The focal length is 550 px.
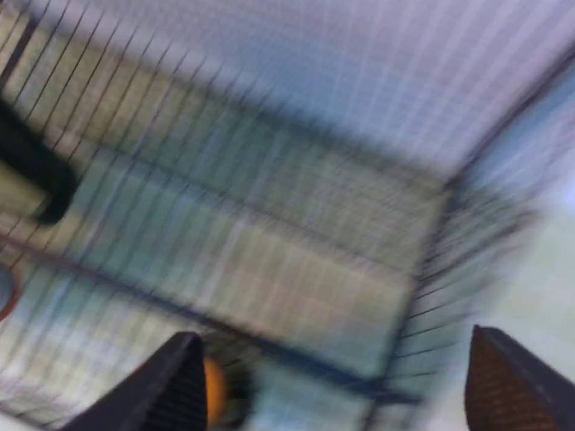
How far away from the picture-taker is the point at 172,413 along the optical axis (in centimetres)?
9.5

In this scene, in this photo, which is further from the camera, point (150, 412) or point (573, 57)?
point (573, 57)

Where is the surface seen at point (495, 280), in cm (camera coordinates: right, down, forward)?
(16.3, 5.1, 42.7)

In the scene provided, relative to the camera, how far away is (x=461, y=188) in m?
0.402

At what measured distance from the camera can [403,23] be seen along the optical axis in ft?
0.927

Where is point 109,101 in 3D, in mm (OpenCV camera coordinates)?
(-139, -89, 447)

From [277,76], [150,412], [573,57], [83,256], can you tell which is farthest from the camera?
[83,256]

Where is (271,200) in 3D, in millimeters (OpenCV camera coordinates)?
(-13, -11, 433)

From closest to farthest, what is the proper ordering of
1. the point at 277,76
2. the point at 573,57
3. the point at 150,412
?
the point at 150,412
the point at 573,57
the point at 277,76

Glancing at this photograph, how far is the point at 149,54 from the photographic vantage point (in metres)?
0.415

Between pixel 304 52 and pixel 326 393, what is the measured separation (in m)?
0.236

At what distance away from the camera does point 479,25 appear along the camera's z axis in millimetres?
262

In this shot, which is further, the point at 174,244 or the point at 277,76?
the point at 174,244

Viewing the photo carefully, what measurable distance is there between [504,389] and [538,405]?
0.013 m

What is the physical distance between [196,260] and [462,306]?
0.206m

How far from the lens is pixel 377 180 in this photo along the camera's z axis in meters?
0.437

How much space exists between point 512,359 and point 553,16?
0.652 ft

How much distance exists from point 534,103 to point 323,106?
0.474 ft

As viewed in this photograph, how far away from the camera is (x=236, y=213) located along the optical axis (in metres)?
0.430

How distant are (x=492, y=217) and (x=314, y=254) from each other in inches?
5.32

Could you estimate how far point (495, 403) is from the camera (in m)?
0.099

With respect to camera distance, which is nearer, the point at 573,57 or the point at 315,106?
the point at 573,57

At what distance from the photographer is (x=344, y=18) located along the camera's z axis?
0.973 feet
